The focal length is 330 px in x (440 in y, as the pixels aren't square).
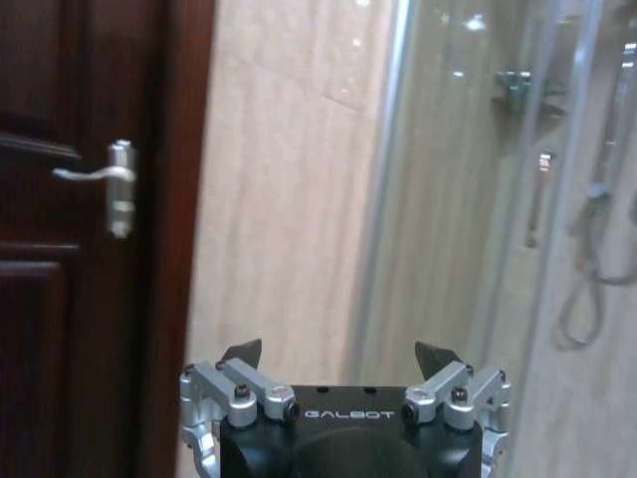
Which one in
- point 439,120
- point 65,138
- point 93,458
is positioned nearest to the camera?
point 65,138

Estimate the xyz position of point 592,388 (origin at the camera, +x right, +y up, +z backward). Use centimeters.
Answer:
(98.3, -40.5, -119.1)

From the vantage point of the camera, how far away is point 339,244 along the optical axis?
93.1 cm

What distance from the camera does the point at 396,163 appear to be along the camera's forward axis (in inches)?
39.39

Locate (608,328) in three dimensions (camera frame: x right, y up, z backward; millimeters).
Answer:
(1021, -233, -1168)

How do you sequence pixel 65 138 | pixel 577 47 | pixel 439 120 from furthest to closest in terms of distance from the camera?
pixel 577 47 > pixel 439 120 > pixel 65 138

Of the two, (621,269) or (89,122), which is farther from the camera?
(621,269)

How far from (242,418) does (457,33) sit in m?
1.245

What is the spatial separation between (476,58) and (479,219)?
0.500m

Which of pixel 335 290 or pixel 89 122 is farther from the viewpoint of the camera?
pixel 335 290

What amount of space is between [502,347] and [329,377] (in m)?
0.892

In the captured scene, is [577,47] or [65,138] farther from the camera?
[577,47]

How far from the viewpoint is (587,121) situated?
1.249 meters

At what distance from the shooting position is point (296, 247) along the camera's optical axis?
2.761 feet

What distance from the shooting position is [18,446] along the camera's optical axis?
2.082 feet

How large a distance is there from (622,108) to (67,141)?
167.9 cm

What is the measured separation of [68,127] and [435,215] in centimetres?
94.8

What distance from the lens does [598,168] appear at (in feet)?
3.985

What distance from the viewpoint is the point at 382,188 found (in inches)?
37.67

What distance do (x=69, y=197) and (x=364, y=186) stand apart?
0.701m

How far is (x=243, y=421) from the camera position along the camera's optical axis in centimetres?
13.3

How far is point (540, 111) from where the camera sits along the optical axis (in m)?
1.355

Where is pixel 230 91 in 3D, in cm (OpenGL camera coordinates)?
(-20.0, 23.9, -68.6)
